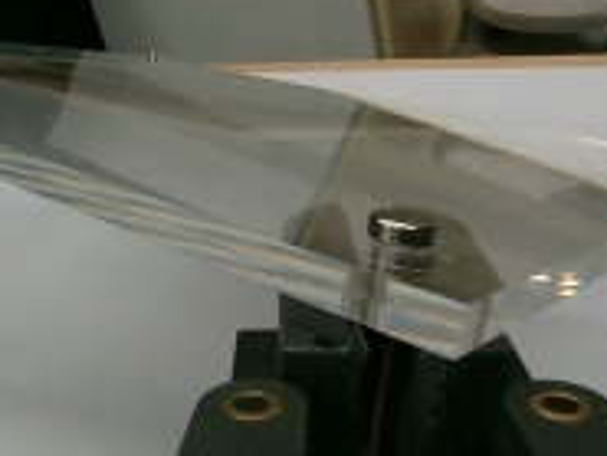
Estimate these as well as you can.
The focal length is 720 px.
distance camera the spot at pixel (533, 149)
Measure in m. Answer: 0.370 m
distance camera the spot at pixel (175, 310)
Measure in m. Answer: 0.324 m
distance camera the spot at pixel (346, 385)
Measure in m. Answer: 0.077 m
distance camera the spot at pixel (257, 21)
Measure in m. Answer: 1.578 m
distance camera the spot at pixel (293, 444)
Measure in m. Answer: 0.063 m
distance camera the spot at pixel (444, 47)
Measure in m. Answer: 1.888 m
